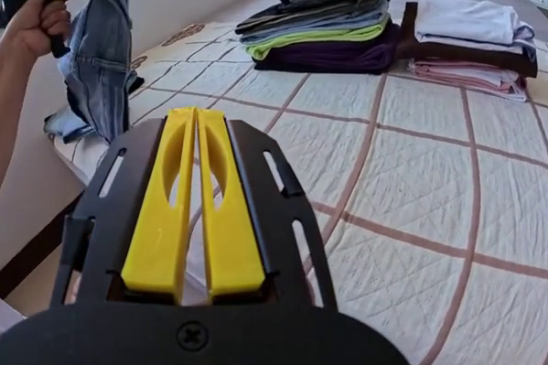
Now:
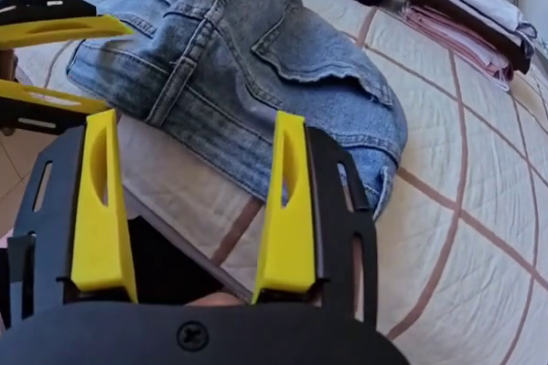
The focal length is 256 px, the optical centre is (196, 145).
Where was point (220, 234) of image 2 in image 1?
hidden
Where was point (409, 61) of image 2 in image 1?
[420, 124]
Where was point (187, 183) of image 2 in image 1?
hidden
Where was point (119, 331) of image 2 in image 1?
on the gripper
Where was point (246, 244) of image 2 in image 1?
hidden
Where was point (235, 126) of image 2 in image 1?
hidden
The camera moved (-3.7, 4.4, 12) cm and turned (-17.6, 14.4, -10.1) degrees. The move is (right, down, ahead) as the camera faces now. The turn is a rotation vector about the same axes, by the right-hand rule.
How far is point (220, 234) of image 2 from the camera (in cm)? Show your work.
Match in image 1: hidden, so can't triangulate
Depth ~ 26.1 cm
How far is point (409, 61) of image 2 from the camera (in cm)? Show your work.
Match in image 1: (420, 124)
Lens distortion: too large to triangulate
Depth ~ 35.5 cm
